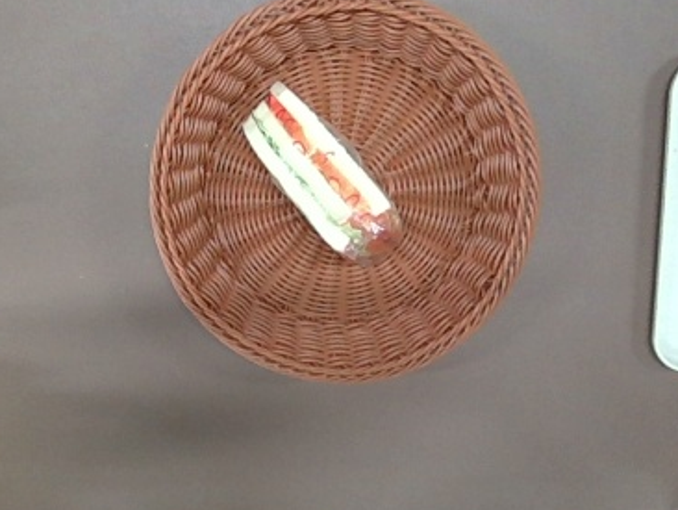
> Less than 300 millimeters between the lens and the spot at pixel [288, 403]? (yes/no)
no
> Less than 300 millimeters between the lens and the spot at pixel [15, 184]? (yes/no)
no
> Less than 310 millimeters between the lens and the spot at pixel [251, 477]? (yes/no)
no
